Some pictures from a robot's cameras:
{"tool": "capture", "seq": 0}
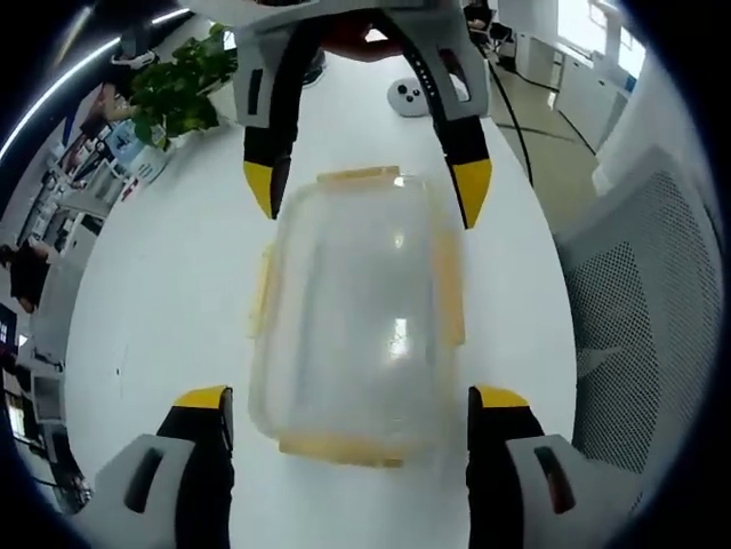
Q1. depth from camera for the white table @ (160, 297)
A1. About 25.5 cm.

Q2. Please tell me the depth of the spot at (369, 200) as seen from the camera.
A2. About 24.5 cm.

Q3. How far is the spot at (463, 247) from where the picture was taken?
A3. About 20.4 cm.

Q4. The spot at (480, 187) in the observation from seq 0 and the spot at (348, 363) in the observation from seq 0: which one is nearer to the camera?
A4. The spot at (480, 187) in the observation from seq 0.

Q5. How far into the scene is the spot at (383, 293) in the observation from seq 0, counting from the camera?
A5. About 20.1 cm.

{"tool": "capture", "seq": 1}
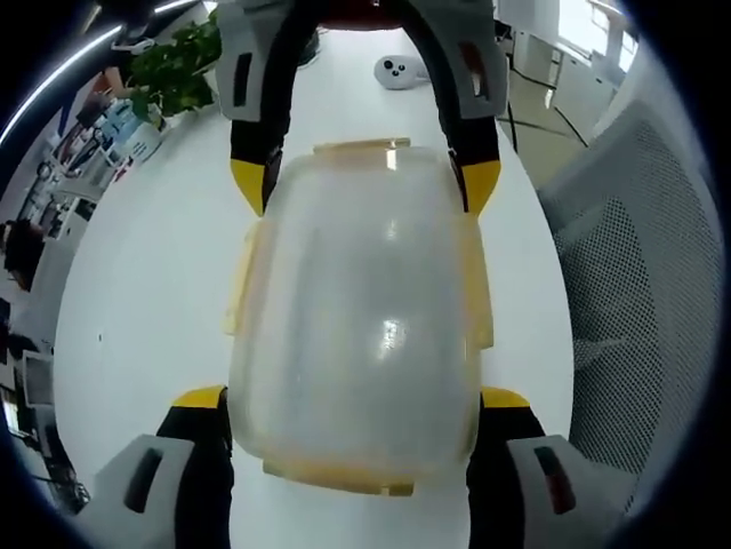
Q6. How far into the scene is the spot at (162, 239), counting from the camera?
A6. About 24.6 cm.

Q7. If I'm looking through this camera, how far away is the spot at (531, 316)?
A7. About 14.8 cm.

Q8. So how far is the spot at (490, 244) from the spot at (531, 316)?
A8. About 6.7 cm.

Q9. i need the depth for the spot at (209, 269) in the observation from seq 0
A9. About 25.2 cm.

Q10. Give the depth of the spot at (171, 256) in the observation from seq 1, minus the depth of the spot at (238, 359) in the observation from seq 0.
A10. 3.0 cm.

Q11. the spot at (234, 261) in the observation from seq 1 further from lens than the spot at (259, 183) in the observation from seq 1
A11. Yes.

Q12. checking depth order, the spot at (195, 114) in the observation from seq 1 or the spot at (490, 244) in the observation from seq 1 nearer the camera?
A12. The spot at (490, 244) in the observation from seq 1.

